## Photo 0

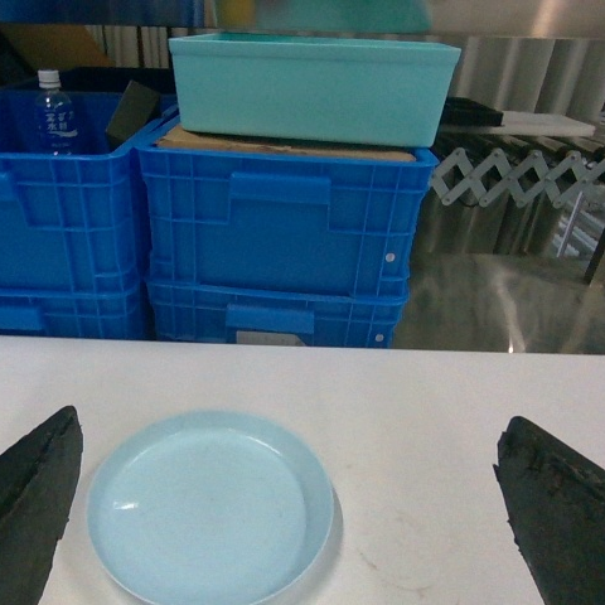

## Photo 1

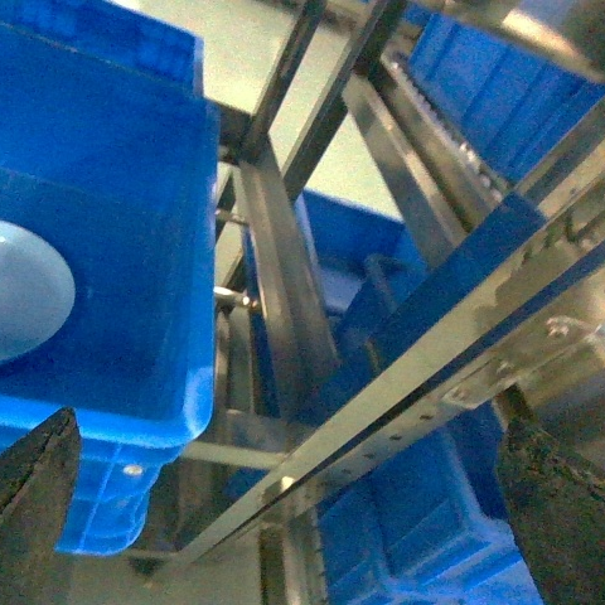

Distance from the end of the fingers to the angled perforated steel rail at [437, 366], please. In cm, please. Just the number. 28.9
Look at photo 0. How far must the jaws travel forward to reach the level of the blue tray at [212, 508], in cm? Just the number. 18.3
